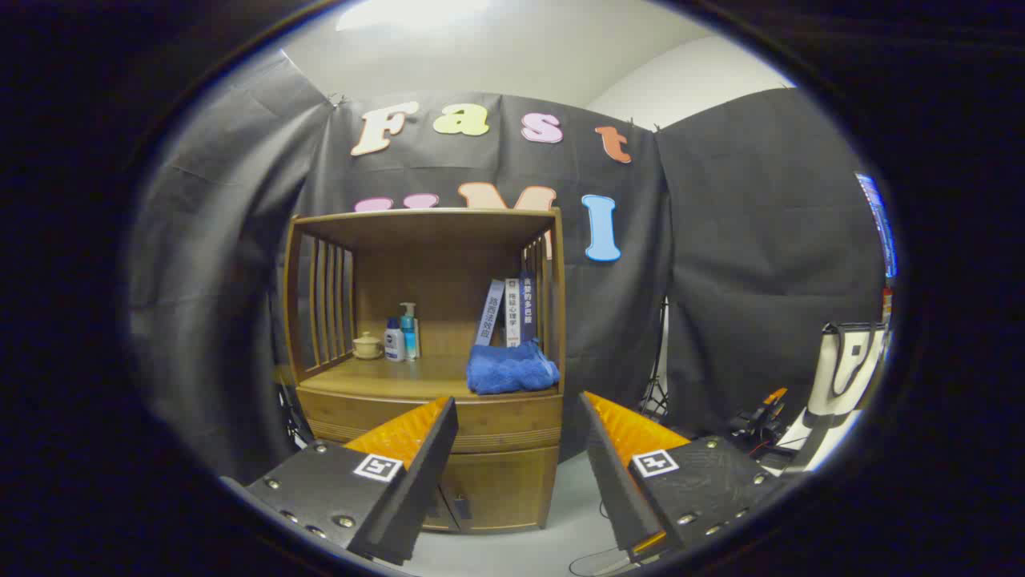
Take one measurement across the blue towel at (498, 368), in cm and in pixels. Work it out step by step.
True size ≈ 16.0 cm
Edges: (467, 371), (553, 363)
Apparent size = √((553 − 467)² + (371 − 363)²) = 86 px
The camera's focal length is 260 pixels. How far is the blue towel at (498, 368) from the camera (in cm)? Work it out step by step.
Depth = focal length × true size ÷ apparent size = 260 × 16.0 ÷ 86 = 48.4 cm
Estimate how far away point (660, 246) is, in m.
1.045
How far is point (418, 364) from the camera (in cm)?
64.0
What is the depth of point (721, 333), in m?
0.835
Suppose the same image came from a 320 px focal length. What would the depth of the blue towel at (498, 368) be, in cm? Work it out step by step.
Depth = focal length × true size ÷ apparent size = 320 × 16.0 ÷ 86 = 59.5 cm
